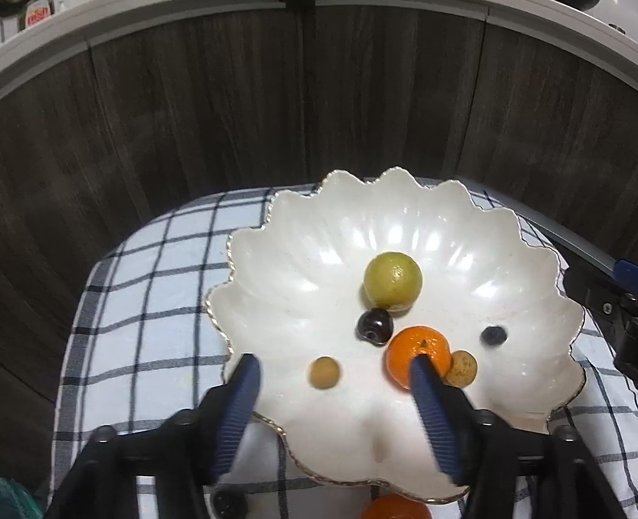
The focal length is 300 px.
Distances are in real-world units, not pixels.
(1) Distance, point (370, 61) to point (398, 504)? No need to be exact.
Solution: 64 centimetres
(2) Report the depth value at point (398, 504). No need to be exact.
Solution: 12 centimetres
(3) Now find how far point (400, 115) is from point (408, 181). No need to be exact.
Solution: 32 centimetres
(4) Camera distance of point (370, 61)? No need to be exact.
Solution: 48 centimetres
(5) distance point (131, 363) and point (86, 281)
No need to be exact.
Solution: 30 centimetres
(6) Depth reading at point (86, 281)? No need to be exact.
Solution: 40 centimetres
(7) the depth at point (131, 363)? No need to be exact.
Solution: 21 centimetres
